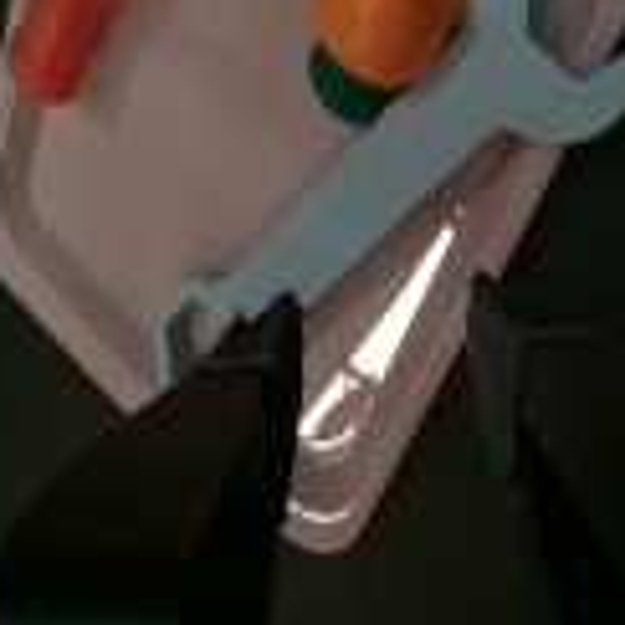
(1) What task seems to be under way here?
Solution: The gripper seems to be reaching to pick up something from the tray or put something into it.
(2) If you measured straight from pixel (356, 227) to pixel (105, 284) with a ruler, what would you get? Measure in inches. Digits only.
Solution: 4
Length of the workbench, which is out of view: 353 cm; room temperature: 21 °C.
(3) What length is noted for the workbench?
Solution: 353 cm
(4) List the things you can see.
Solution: Gripper fingers, pale tray, light blue wrench, red-orange object, orange and green item or items
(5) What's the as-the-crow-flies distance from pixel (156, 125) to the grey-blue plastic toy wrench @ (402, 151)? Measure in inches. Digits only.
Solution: 3
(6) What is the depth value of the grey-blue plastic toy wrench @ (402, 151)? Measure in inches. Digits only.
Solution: 8
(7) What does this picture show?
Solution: A dark two-fingered gripper is held over a pale tray containing a light blue wrench, a red-orange object, and a rounded orange object with a green part beside it.
